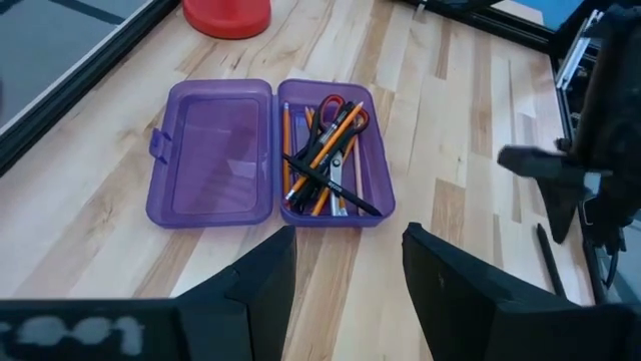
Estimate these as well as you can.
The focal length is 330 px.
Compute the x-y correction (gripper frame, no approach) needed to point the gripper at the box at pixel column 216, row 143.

Left by 15.1 centimeters; down by 4.1 centimeters

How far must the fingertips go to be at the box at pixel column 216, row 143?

Approx. 35.8 centimeters

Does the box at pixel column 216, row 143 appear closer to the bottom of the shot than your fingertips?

No

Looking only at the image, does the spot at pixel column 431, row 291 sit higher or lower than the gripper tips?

Lower

